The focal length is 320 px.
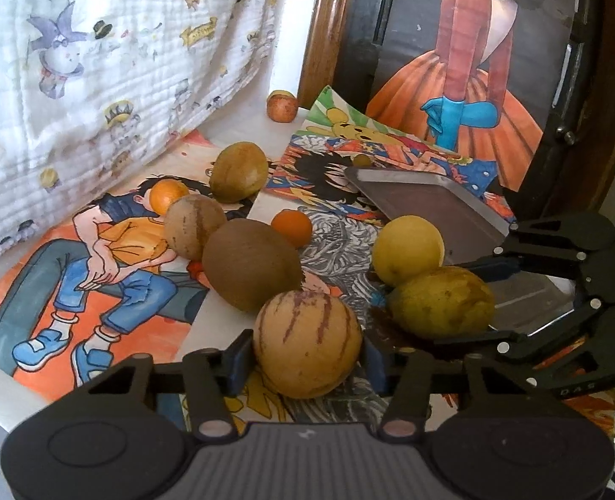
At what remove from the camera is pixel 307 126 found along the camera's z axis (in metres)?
0.600

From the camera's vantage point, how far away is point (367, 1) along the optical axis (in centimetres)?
68.3

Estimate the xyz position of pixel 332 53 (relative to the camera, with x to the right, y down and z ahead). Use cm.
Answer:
(5.6, -44.5, 61.1)

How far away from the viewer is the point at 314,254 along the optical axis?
0.816 ft

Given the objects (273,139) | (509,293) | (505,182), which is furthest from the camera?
(505,182)

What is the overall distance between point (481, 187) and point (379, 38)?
58.1 cm

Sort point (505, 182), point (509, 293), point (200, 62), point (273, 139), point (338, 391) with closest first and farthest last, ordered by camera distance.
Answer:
point (338, 391) < point (509, 293) < point (200, 62) < point (273, 139) < point (505, 182)

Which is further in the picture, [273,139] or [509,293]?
[273,139]

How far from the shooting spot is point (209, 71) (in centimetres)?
33.7

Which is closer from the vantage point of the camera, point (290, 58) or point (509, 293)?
point (509, 293)

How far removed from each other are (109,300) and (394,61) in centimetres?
92.1

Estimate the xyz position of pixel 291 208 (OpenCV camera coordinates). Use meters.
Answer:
(-0.015, -0.040, 0.299)

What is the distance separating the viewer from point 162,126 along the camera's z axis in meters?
0.274

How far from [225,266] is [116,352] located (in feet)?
0.257

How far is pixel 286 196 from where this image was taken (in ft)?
1.024

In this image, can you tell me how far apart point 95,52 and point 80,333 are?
0.610 feet

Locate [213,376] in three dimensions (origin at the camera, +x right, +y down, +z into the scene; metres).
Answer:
(-0.028, 0.038, 0.086)

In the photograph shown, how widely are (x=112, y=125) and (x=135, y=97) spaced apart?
0.036 metres

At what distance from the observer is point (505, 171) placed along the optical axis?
89.0 cm

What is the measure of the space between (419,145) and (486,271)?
21.75 inches

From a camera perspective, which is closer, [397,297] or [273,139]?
[397,297]

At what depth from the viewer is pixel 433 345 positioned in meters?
0.175

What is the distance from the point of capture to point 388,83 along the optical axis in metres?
0.815
